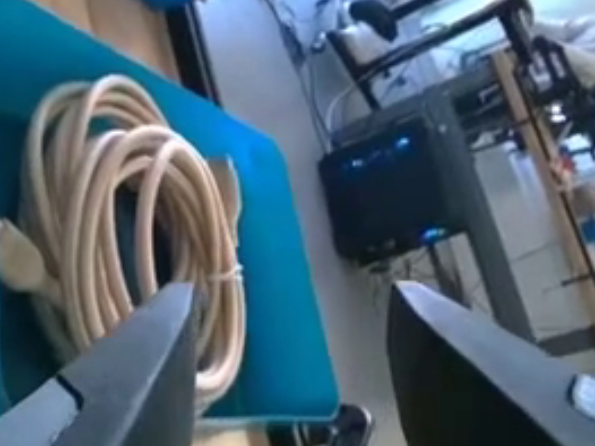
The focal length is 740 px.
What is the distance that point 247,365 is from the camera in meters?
0.471

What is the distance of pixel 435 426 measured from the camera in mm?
90

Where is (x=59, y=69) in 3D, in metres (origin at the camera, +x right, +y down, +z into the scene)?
(-0.119, -0.077, 0.355)

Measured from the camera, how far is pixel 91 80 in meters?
0.369

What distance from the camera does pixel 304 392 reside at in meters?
0.448

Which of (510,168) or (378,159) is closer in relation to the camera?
(378,159)

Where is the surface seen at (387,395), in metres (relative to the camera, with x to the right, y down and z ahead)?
(0.345, 0.670, 2.948)

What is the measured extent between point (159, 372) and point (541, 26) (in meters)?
3.629

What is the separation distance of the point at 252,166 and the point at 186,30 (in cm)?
14.7

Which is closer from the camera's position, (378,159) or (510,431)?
(510,431)

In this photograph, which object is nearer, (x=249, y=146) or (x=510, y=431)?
(x=510, y=431)

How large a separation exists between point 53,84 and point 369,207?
2656 mm

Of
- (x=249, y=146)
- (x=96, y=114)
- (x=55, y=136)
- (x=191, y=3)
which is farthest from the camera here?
(x=191, y=3)

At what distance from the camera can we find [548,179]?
2.952 metres

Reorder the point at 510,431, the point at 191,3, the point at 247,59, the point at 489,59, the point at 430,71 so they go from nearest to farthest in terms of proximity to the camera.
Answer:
the point at 510,431
the point at 191,3
the point at 247,59
the point at 489,59
the point at 430,71

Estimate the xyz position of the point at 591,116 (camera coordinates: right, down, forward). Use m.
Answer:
(1.296, -0.477, 3.353)

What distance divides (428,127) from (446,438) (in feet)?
9.706

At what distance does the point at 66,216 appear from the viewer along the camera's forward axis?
0.297 m

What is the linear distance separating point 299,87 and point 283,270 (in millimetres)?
2860

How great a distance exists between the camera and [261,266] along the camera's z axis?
0.484 metres

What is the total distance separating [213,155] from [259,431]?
181 mm

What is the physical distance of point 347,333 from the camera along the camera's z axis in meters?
2.807

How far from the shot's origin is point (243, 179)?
0.496 m
